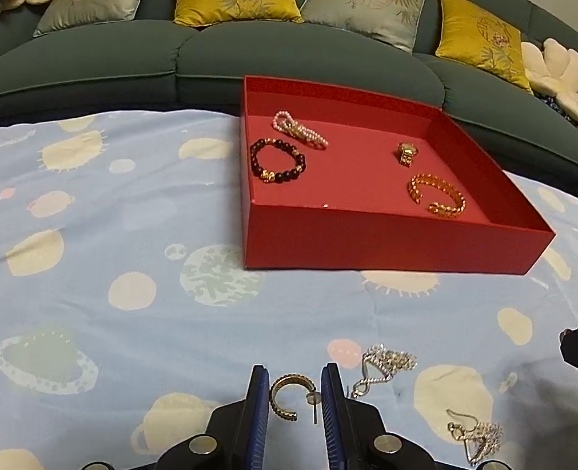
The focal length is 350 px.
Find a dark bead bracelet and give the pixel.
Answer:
(277,160)

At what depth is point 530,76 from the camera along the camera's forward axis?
3.618 ft

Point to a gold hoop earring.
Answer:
[286,398]

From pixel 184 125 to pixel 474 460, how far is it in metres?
0.379

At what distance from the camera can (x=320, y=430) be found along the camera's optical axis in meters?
0.146

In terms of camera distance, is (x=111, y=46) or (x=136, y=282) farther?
(x=111, y=46)

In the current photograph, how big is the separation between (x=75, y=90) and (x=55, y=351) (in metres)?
0.873

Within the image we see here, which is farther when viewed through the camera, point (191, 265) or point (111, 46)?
point (111, 46)

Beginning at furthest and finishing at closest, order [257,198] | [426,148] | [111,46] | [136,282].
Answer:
[111,46] → [426,148] → [257,198] → [136,282]

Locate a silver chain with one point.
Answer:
(382, 366)

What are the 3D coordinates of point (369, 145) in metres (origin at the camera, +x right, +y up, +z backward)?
(0.088, 0.101, -0.379)

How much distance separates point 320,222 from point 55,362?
0.163 m

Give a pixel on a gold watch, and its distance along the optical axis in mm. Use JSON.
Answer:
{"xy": [406, 153], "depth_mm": 358}

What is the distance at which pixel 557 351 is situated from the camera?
199mm

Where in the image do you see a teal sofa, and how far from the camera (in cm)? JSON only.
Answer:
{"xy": [204, 55], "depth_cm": 78.9}

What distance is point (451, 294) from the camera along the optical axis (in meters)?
0.226

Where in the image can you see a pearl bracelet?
(299, 129)

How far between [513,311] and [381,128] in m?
0.273

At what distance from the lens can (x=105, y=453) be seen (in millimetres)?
120

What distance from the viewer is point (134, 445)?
0.126 metres

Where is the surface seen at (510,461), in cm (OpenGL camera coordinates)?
(12.3, -11.9, -13.6)

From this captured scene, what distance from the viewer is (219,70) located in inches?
31.33

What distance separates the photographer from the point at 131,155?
0.302 metres
